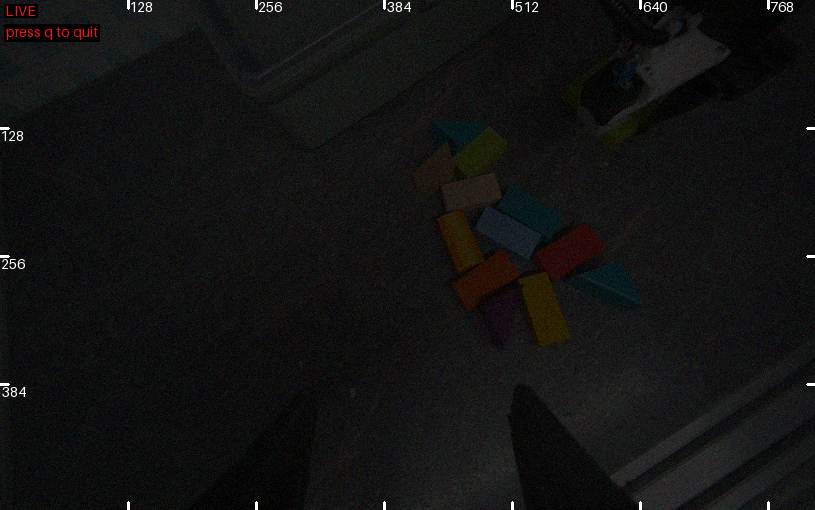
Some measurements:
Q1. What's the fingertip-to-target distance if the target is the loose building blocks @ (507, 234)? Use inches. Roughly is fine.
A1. 9 inches

